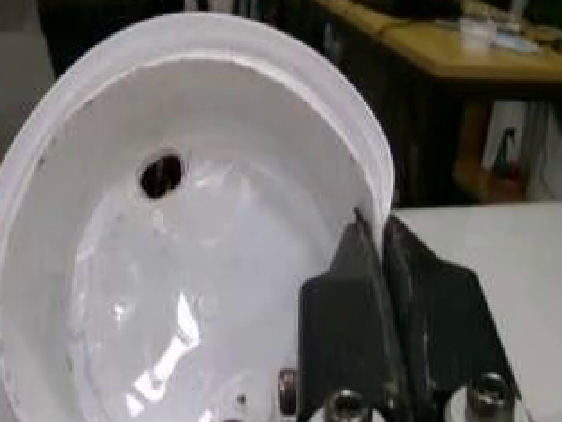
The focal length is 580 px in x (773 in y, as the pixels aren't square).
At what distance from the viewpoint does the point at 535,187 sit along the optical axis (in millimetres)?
2875

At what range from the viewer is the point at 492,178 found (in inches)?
127.27

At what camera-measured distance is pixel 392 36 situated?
5.606 feet

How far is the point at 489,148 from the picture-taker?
3225 millimetres

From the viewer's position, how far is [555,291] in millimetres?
579

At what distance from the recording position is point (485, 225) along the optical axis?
691mm

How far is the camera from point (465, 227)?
68.0 centimetres
